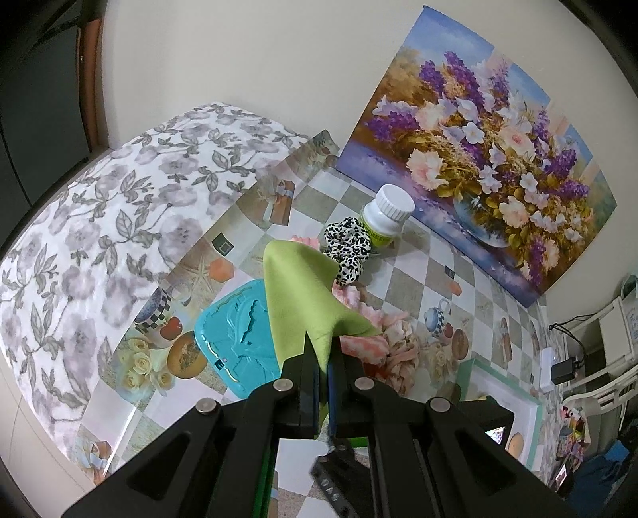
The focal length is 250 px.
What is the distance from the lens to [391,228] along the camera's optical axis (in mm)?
297

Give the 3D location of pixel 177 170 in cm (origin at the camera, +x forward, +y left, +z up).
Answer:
(32.6, 22.9, 16.8)

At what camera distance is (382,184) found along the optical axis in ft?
1.413

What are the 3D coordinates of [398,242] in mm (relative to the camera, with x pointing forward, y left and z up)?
(394, -136, 52)

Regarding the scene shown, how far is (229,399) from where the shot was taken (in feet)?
0.679

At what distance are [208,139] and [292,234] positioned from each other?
27.7cm

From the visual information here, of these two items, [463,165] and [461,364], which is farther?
[463,165]

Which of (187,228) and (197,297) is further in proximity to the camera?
(187,228)

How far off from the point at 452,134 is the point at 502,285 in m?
0.357

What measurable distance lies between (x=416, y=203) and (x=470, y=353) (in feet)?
0.953

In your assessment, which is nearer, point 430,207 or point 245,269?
point 245,269

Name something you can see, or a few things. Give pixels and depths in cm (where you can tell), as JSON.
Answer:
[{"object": "flowered tablecloth", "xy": [100, 223]}, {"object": "flower painting", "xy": [479, 159], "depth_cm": 33.4}, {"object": "teal box", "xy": [235, 343], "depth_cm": 15.7}, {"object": "lime green cloth", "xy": [301, 295], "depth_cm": 12.2}]

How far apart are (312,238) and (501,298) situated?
0.440 m

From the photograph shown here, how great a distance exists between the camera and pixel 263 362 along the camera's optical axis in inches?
6.17

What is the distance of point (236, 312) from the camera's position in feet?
0.553

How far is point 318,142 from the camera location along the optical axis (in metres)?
0.447

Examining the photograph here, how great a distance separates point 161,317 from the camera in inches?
8.40

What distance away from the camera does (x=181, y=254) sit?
0.869ft
